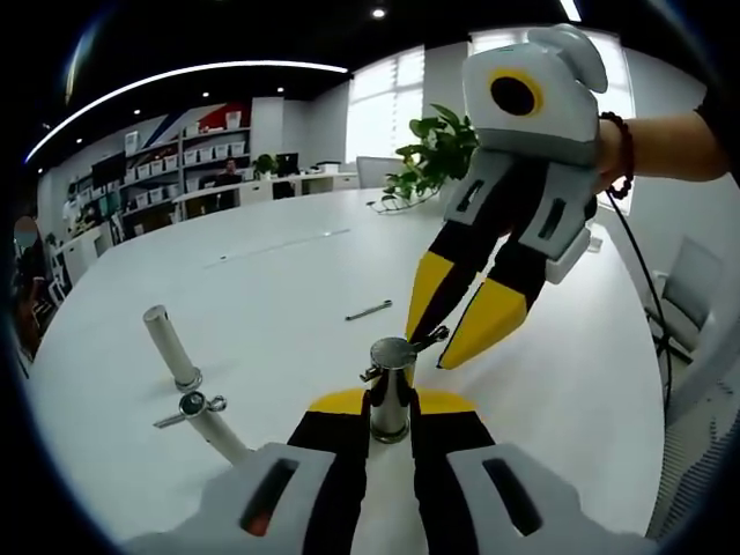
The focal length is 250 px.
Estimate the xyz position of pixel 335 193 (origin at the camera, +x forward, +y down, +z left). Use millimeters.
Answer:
(1046, -398, 223)

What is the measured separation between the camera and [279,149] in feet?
14.626

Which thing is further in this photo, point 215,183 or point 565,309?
point 215,183

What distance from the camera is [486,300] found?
0.101m

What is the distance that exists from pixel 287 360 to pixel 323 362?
0.029m

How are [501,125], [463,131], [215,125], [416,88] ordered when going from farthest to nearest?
1. [215,125]
2. [416,88]
3. [463,131]
4. [501,125]

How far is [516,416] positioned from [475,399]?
0.033 metres

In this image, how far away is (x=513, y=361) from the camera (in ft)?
0.582

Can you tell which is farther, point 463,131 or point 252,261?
point 463,131

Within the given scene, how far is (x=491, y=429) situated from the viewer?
0.405 feet

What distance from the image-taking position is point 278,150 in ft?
14.620

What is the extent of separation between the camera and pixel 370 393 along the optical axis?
0.111 m

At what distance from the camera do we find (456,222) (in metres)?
0.126

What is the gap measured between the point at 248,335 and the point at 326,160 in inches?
204.82

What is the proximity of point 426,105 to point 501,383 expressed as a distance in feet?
10.686

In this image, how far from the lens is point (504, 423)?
0.412ft

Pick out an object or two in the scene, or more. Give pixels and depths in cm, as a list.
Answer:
- loose cotter pin (368,311): 23.5 cm
- shaft (392,394): 10.5 cm

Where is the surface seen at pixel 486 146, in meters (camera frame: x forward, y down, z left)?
(0.130, -0.086, -0.064)
